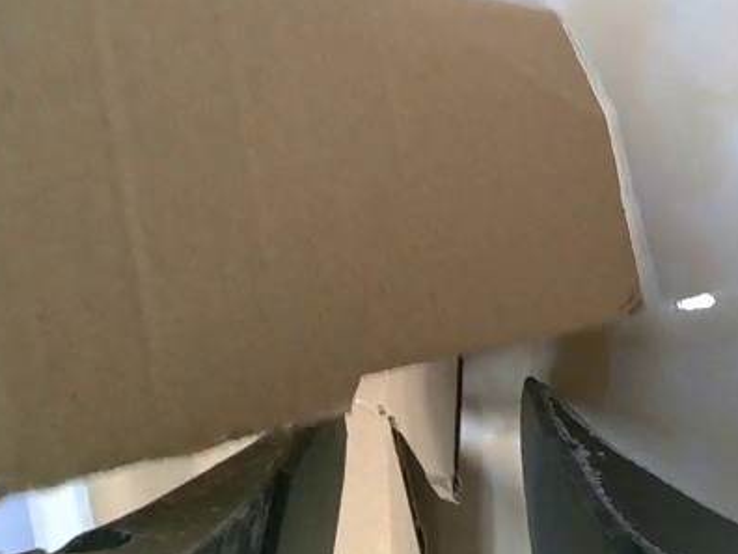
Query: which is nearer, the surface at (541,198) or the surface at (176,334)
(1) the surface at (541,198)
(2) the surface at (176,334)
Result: 2
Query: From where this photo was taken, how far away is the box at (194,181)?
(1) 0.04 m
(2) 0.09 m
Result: 2
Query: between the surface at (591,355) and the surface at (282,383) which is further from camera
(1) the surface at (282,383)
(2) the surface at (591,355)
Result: 2
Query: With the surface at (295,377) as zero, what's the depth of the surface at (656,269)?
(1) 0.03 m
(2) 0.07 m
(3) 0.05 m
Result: 1
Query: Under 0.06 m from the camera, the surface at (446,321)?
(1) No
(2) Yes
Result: 1
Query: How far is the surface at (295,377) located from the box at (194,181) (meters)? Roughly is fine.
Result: 0.03 m
